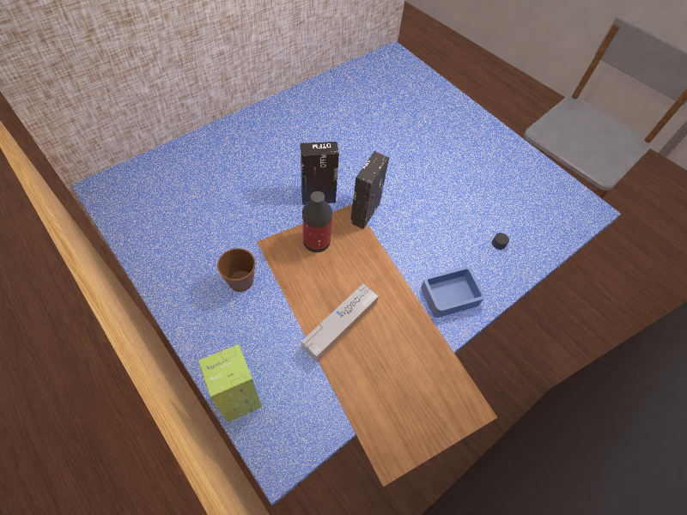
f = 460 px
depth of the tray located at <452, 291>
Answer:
about 42.3 inches
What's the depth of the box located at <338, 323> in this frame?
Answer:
about 38.5 inches
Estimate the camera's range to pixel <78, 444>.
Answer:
about 67.0 inches
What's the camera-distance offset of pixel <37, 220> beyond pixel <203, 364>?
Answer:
about 56.7 inches
